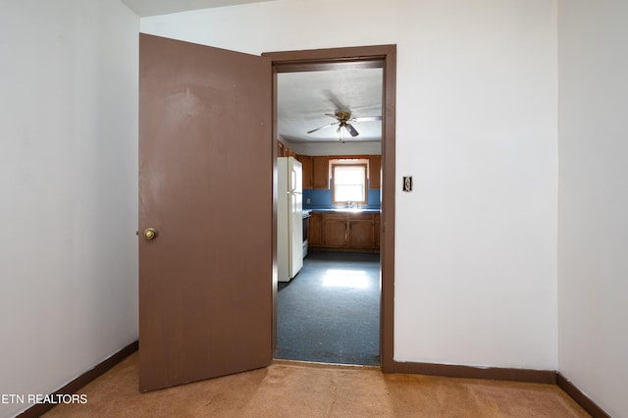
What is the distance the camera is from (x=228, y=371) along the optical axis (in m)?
1.70

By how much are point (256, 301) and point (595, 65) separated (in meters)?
2.26

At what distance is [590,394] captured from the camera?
1.42m

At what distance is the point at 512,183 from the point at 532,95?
55cm

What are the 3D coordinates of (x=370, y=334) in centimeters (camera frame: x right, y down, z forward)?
(47, 105, 229)

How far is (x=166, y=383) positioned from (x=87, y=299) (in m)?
0.69

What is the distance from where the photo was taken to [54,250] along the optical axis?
4.81ft

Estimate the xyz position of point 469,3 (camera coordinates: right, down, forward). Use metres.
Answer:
(0.96, -1.27, 1.69)

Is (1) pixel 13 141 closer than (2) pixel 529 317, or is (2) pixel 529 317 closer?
(1) pixel 13 141

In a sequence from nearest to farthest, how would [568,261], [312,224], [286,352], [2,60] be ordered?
[2,60]
[568,261]
[286,352]
[312,224]

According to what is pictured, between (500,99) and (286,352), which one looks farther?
(286,352)

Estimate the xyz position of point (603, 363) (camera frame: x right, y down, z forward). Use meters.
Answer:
(1.43, 0.76, 1.34)

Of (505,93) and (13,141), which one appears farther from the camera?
(505,93)

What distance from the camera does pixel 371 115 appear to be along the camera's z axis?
4.39 metres

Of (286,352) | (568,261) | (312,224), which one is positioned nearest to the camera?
(568,261)

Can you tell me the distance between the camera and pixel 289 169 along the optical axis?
3.65 metres

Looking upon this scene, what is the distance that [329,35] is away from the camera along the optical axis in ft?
5.90

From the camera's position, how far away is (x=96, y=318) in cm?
170

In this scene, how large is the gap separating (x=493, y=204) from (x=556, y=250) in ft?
1.52

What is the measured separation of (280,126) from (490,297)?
13.9ft

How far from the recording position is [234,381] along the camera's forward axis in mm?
1658

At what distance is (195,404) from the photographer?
1462mm

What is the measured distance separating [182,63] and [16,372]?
5.79 feet
